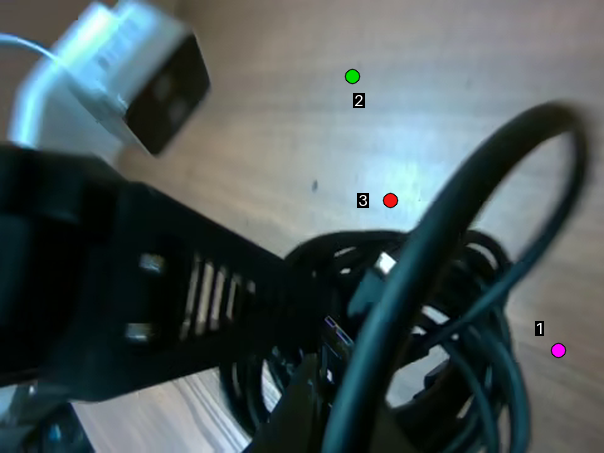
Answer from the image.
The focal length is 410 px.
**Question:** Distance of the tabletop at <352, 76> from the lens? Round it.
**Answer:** about 42 centimetres

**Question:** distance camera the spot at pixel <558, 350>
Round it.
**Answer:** about 24 centimetres

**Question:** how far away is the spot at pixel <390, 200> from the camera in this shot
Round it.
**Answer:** about 35 centimetres

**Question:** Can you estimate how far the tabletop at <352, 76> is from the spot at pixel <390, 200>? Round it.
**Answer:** about 15 centimetres

